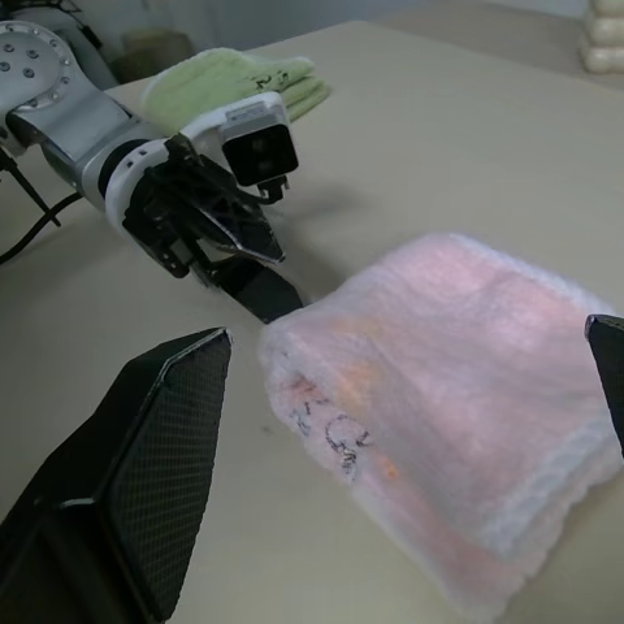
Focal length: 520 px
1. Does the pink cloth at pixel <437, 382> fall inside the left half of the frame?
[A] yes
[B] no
[B]
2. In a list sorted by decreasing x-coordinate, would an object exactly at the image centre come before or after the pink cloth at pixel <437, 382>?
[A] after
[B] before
[A]
